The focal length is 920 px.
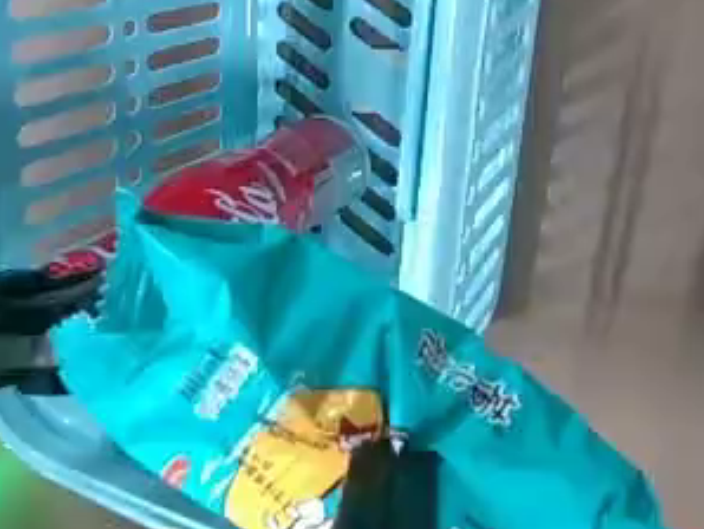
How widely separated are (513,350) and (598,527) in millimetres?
361

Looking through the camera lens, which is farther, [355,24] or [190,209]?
[355,24]

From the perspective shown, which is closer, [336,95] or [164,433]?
[164,433]

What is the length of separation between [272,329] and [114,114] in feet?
1.03

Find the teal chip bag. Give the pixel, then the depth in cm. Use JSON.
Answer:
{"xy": [376, 395], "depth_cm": 16.1}

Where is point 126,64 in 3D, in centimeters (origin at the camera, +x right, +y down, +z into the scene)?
(-10.9, -9.8, 45.1)

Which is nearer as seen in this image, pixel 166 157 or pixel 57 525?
pixel 166 157

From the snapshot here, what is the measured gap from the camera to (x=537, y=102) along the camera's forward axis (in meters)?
0.44

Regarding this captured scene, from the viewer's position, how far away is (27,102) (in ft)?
1.35

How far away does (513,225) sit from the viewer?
47.8 centimetres

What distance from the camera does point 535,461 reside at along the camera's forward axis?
0.16 m

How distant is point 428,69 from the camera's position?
0.877ft

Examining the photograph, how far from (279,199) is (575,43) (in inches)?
6.21

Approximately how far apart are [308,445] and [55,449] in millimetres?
315

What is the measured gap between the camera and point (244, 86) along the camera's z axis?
0.52m

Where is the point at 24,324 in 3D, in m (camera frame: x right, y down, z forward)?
(-0.117, 0.021, 0.346)

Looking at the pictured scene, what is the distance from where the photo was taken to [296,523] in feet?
0.51

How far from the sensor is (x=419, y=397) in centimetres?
16.1
